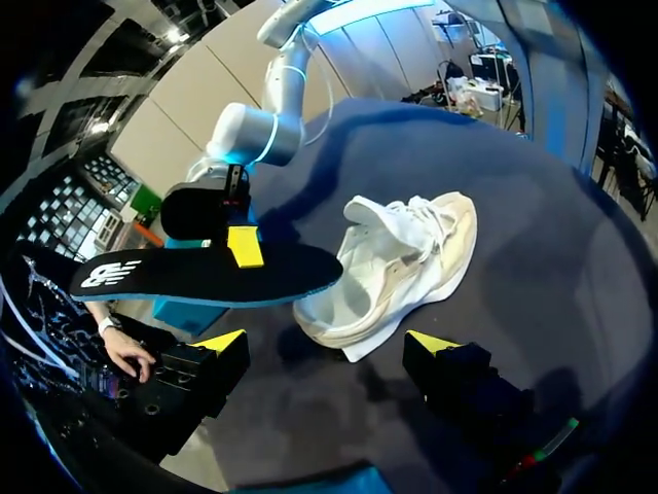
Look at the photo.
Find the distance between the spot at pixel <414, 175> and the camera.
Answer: About 39.9 cm
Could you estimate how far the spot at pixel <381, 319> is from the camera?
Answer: About 21.7 cm
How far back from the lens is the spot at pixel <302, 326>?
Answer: About 22.2 cm
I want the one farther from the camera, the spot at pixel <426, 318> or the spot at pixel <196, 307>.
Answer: The spot at pixel <196, 307>
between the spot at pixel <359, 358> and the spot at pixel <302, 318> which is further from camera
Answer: The spot at pixel <359, 358>
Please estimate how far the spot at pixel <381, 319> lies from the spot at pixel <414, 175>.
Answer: About 31.5 cm
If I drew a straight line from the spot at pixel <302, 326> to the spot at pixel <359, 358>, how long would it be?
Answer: About 10.2 cm
